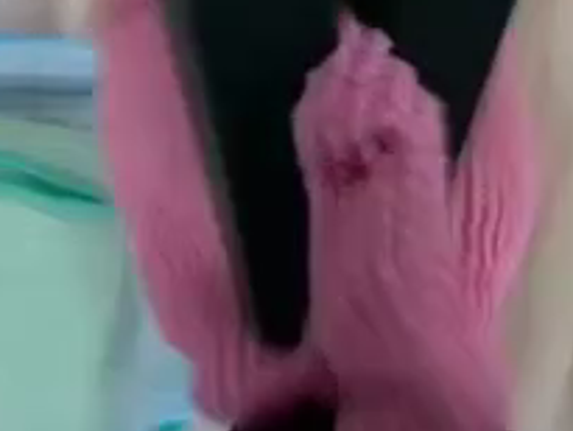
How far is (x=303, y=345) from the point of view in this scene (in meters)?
0.084

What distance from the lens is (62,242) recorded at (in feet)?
0.890

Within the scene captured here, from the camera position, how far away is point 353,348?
0.262ft

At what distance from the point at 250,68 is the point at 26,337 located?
8.73 inches

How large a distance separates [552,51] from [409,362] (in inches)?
11.43

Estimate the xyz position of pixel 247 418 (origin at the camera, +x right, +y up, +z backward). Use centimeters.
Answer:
(-0.4, -1.9, -8.4)

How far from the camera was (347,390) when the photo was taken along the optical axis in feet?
0.267

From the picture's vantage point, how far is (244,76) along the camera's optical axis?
0.242ft

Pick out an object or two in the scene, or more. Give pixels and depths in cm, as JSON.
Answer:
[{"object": "pink cloth", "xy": [403, 275], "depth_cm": 7.9}]

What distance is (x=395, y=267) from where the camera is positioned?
7.9cm

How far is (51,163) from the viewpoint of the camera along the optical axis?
0.881ft

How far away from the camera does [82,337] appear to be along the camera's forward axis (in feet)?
0.918

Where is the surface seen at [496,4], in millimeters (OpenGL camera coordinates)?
(17, 17, -75)
